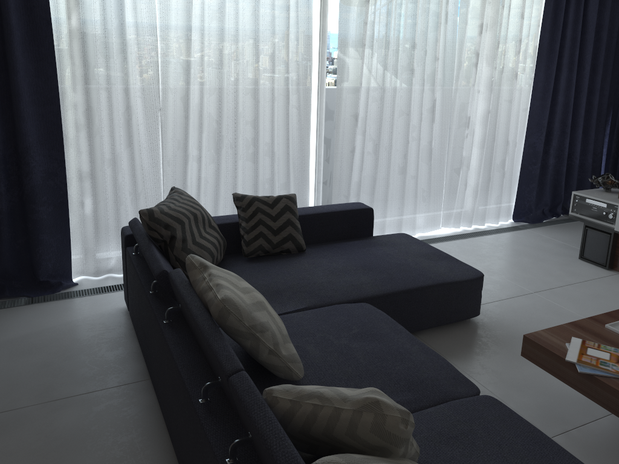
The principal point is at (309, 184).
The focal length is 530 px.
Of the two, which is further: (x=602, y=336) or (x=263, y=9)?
(x=263, y=9)

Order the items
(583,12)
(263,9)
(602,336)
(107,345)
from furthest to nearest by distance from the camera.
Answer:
(583,12), (263,9), (107,345), (602,336)

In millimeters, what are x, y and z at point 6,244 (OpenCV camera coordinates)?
(-1835, 368, 3238)

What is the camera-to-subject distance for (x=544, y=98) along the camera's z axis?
4.93 metres

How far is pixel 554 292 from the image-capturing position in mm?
3576

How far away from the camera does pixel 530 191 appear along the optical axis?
16.8 ft

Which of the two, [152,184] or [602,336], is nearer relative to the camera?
[602,336]

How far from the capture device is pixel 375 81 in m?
4.16

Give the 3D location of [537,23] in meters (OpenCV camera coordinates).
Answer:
(2.01, -1.42, 4.71)

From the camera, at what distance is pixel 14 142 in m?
3.18

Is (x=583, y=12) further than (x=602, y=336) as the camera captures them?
Yes

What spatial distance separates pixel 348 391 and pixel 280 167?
2.70 meters

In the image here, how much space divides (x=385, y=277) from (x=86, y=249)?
6.55 feet

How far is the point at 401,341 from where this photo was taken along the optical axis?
228 cm

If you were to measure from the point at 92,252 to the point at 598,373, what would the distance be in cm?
297

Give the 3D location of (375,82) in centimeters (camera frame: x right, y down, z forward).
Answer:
(51, -80, 417)

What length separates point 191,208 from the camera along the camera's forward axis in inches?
112

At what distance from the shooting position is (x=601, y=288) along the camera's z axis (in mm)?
3657

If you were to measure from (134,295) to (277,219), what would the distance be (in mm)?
916

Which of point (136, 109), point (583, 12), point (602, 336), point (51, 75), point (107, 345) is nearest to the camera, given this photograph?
point (602, 336)

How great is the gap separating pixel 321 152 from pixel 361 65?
28.9 inches

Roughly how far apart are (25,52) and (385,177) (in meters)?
2.69

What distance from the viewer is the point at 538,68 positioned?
4.82m
